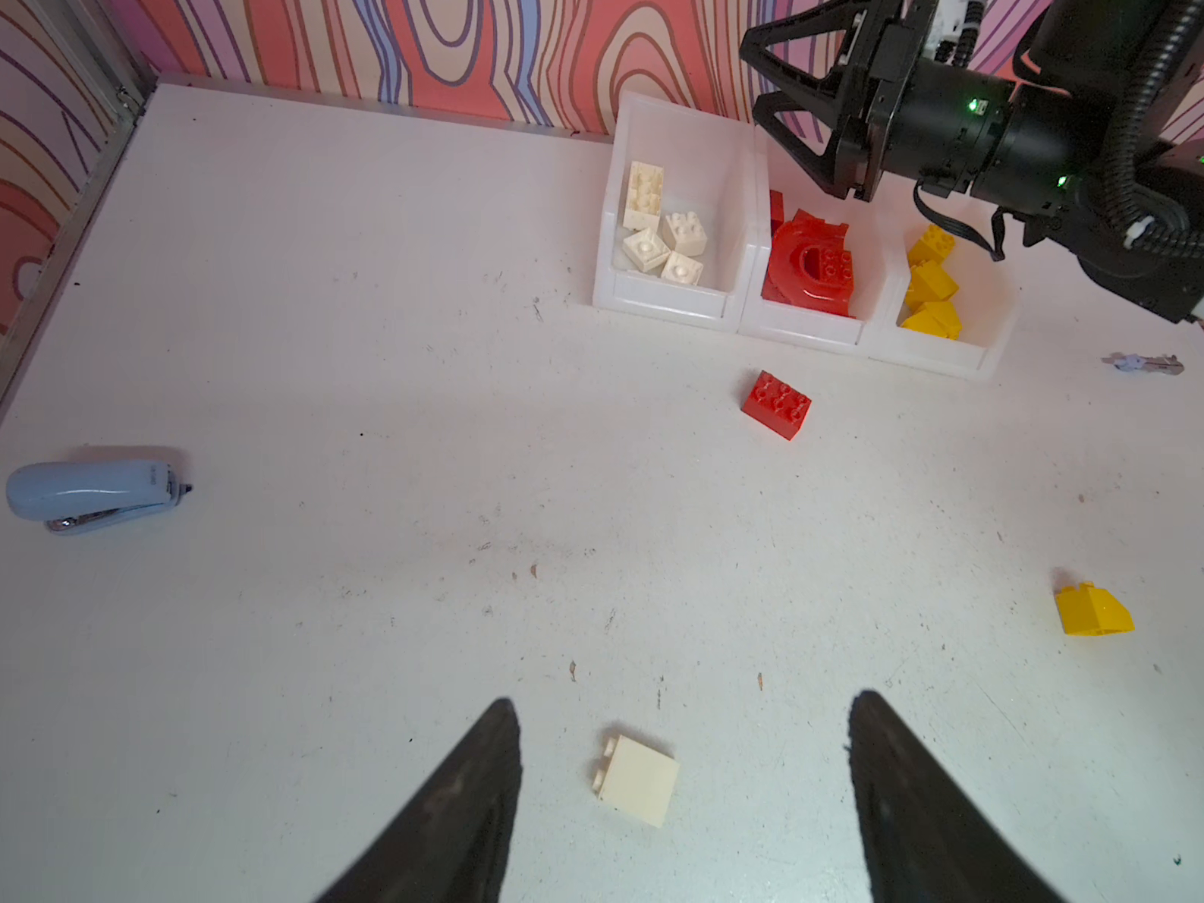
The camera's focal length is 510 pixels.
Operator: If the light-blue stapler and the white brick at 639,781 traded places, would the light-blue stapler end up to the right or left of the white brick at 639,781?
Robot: right
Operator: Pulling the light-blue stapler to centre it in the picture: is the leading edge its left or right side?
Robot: right
